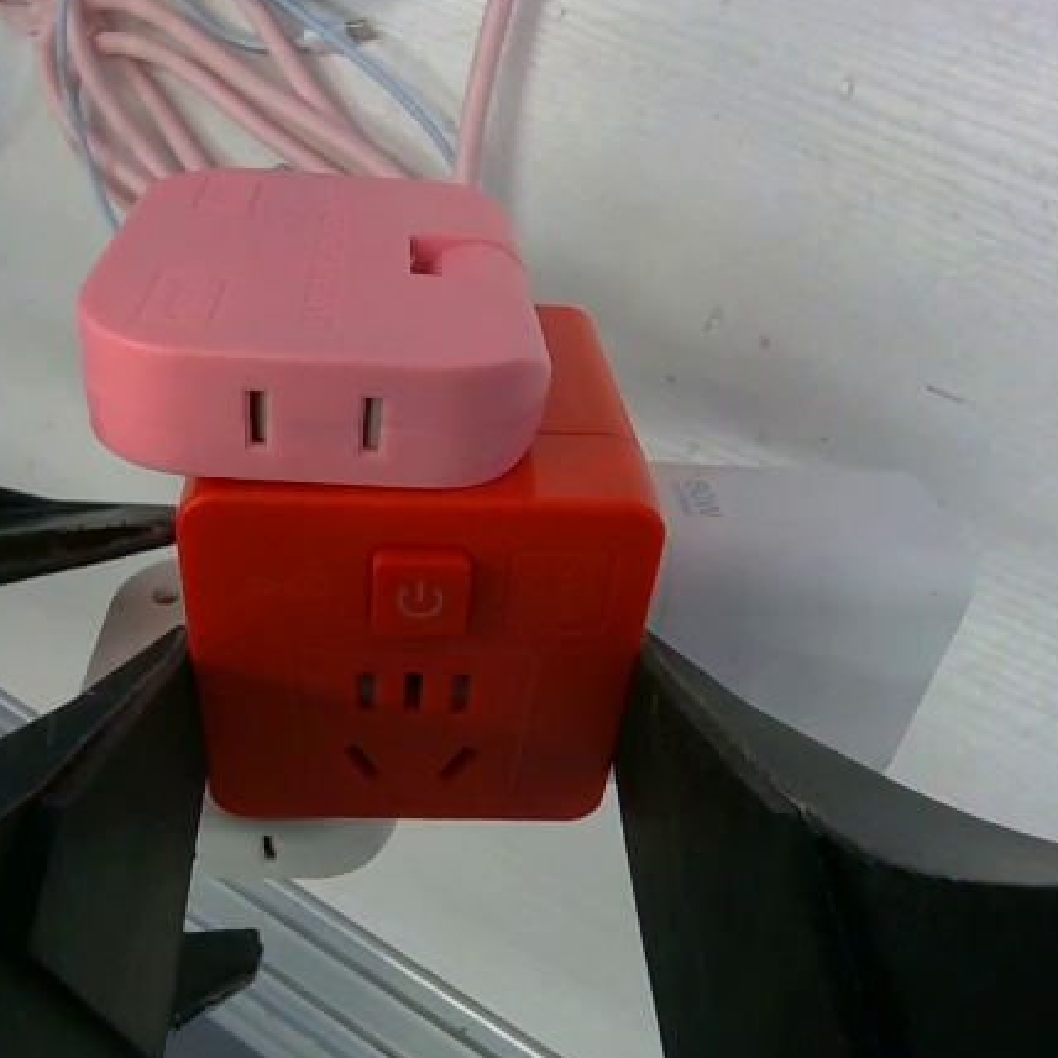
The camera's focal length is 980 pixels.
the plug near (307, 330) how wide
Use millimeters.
Roughly 51mm.
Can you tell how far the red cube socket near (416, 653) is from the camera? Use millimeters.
Its depth is about 126mm.
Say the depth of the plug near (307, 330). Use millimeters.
About 107mm from the camera.
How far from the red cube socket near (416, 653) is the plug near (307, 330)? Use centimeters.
That's roughly 4.4cm.
